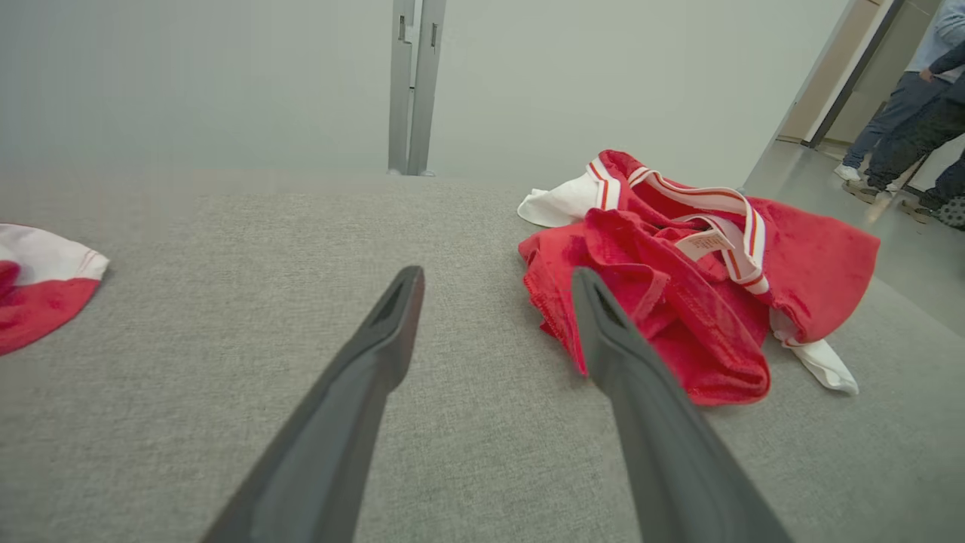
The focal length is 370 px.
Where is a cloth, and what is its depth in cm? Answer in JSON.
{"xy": [799, 291], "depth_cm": 25.9}
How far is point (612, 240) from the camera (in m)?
0.245
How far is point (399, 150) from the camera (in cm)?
70.3
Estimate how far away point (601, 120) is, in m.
0.802
